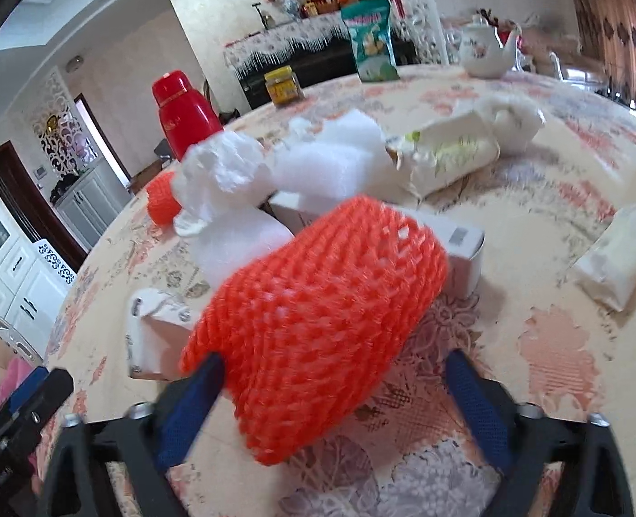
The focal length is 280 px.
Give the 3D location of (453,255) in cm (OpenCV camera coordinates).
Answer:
(6.8, -0.2, 12.8)

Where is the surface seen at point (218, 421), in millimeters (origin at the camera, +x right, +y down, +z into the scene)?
(-61, 96, 139)

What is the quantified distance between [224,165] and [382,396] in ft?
0.487

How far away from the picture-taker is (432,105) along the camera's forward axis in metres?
0.390

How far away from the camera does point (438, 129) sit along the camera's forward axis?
20.2 cm

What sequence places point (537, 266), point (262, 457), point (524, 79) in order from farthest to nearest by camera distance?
point (524, 79) → point (537, 266) → point (262, 457)

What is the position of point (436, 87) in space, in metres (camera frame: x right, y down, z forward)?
(0.242, -0.370, 0.474)

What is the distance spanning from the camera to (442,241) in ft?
0.440

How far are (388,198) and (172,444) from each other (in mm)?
231

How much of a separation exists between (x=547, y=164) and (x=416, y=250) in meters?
0.240

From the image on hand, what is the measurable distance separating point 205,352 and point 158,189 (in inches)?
12.45

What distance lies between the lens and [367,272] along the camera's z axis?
0.101 metres

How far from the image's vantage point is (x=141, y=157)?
134.06 inches

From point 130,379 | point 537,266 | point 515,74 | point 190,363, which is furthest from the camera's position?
point 515,74

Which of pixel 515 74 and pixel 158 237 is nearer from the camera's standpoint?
pixel 158 237

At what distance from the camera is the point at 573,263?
0.415 ft

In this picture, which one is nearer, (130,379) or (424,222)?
(424,222)

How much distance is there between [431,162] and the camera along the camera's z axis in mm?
199

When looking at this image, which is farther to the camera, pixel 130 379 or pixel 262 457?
pixel 130 379

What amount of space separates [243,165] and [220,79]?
272.5 cm

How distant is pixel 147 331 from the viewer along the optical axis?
14.9cm

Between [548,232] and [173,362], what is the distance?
0.272m

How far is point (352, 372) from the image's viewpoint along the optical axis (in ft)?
0.309
